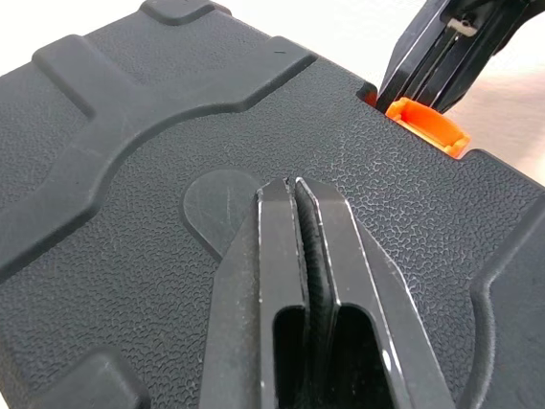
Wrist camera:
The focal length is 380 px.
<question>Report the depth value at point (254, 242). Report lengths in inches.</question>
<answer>Roughly 2.6 inches</answer>
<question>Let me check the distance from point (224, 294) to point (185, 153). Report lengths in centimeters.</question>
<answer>Roughly 7.5 centimeters</answer>
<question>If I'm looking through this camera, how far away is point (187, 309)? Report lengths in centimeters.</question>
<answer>Roughly 9.5 centimeters</answer>
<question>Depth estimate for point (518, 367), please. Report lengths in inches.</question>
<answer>Roughly 3.5 inches</answer>
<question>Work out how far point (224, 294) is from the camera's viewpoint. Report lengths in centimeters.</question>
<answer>Roughly 6.0 centimeters</answer>
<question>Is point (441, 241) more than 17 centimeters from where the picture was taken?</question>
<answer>No</answer>
